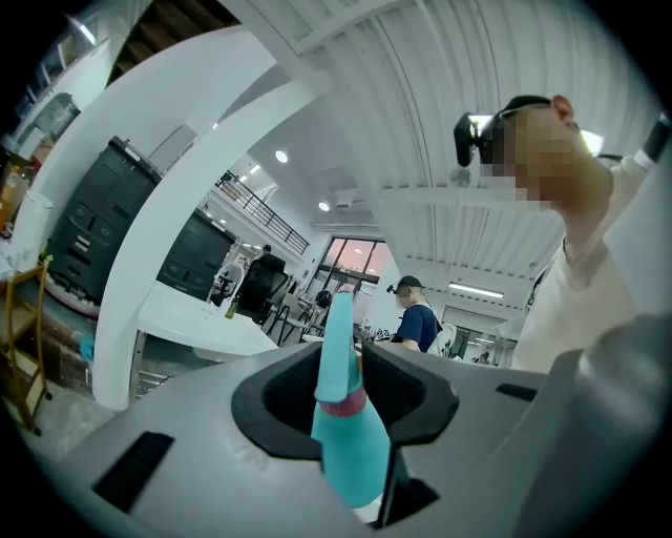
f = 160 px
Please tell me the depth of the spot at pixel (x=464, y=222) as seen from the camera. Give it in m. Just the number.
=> 1.82
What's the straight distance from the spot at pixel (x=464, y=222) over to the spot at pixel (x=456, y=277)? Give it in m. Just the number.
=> 1.86
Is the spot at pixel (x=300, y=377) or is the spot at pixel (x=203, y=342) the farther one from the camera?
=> spot at pixel (x=203, y=342)
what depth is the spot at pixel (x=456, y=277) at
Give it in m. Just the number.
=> 3.16
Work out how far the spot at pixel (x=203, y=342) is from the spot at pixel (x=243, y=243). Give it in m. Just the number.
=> 6.33
